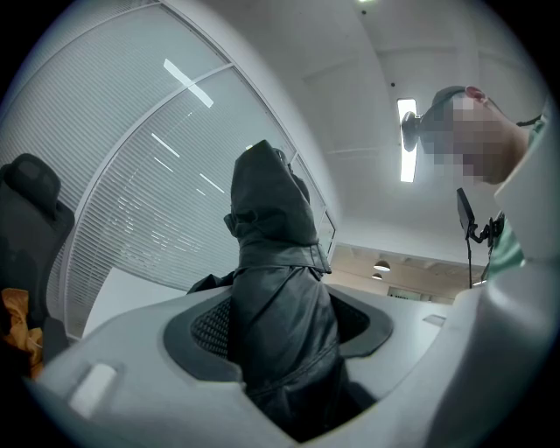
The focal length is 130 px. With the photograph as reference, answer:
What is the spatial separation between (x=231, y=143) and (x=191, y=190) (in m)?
0.45

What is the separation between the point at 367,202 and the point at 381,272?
14.965ft

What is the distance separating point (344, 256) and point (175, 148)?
6.91m

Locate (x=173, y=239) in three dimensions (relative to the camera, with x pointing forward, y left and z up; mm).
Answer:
(662, 618, -104)

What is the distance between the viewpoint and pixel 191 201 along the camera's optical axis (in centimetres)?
72.0

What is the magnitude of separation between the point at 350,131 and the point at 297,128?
33.64 inches

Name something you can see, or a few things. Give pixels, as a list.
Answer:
- black fabric [278,288]

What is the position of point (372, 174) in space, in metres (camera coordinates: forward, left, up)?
(2.005, -1.694, 0.851)

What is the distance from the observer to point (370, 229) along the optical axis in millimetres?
2559

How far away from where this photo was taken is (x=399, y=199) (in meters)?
2.09

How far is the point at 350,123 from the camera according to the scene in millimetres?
1486

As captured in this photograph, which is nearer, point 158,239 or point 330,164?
point 158,239

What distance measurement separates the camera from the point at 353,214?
2.98m

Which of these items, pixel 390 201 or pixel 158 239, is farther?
pixel 390 201

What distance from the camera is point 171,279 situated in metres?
0.65

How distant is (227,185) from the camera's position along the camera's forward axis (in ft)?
2.92

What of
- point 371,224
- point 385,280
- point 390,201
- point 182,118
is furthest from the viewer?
point 385,280

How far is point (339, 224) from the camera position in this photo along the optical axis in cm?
292.1
